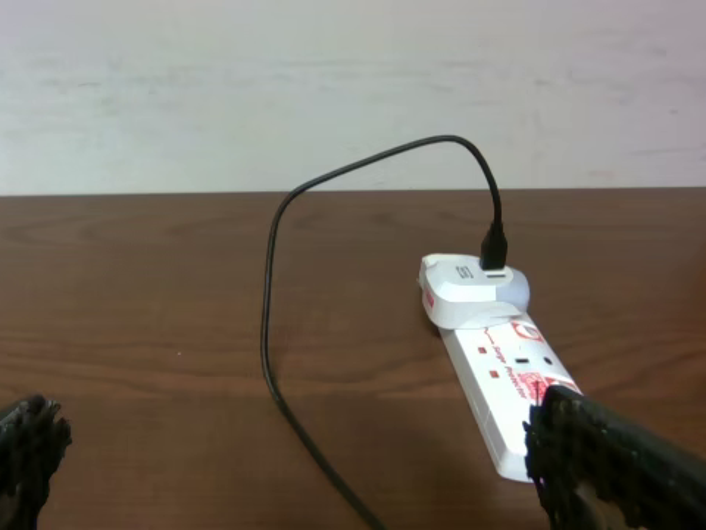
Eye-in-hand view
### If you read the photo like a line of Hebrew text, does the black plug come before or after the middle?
Before

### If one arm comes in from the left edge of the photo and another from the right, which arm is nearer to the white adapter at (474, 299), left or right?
Right

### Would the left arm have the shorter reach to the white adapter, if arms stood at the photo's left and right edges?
No

